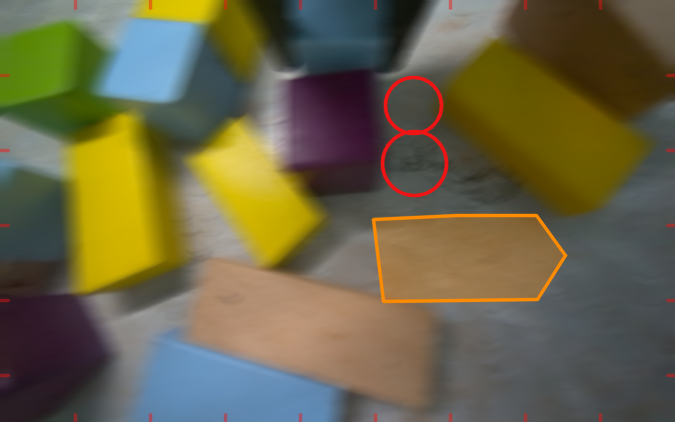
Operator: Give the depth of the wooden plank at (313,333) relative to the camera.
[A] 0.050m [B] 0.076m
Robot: [B]
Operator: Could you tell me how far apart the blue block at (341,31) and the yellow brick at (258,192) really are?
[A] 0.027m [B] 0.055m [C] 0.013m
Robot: [B]
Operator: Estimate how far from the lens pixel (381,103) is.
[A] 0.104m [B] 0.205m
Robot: [A]
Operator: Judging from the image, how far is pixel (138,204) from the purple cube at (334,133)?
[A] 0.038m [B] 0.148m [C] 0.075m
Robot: [C]
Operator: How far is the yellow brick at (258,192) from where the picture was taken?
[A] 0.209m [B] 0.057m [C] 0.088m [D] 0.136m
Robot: [C]
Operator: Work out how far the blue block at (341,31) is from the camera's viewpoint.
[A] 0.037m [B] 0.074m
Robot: [B]
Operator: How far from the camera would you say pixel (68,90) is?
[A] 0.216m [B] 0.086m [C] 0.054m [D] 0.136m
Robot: [B]
